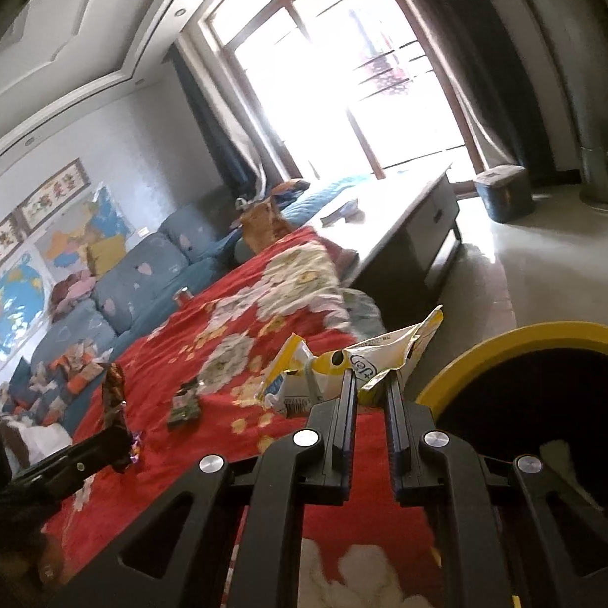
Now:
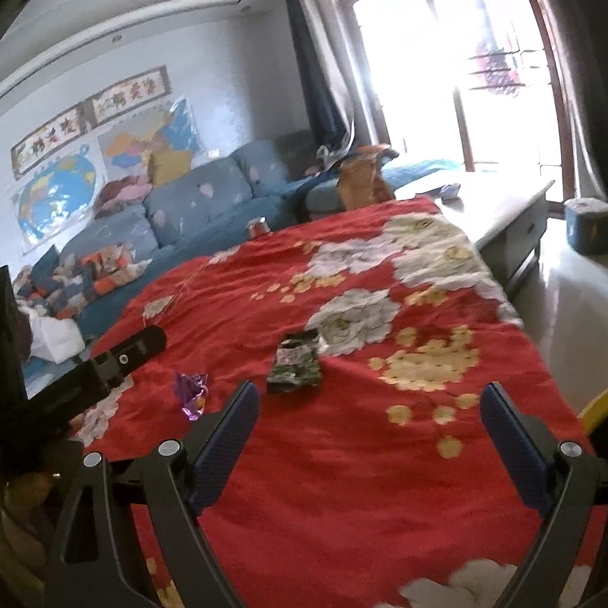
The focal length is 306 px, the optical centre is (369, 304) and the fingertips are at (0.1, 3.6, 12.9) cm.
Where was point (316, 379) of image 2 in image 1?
[196, 413]
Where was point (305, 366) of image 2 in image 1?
[190, 405]
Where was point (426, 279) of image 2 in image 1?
[275, 310]
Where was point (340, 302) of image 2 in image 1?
[220, 348]
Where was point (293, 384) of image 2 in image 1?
[184, 420]
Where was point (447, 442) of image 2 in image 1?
[264, 441]
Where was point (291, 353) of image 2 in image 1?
[183, 398]
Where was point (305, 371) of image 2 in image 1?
[190, 409]
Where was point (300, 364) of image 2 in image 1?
[188, 405]
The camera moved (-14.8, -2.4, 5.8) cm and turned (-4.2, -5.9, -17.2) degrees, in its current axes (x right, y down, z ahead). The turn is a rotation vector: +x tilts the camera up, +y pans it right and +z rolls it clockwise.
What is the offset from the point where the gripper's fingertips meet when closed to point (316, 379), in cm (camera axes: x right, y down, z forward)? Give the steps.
Match in image 1: (196, 413)
Lens distortion: too large to triangulate
Depth: about 26.4 cm
Right of the camera: about -4.7 cm
Down from the camera: about 6.7 cm
From the fingertips = (right, down, depth) - fingertips = (-4.7, 6.7, 26.4) - (0.1, 3.6, 12.9) = (-4.8, 3.1, 13.5) cm
If I closed now, would that point be between the fingertips? no
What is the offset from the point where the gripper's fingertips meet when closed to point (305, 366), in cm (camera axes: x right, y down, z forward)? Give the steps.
Match in image 1: (190, 405)
Lens distortion: too large to triangulate
Depth: about 27.8 cm
Right of the camera: about -6.0 cm
Down from the camera: about 5.7 cm
From the fingertips = (right, down, depth) - fingertips = (-6.0, 5.7, 27.8) - (0.1, 3.6, 12.9) = (-6.1, 2.1, 14.9) cm
If I closed now, would that point be between the fingertips? no
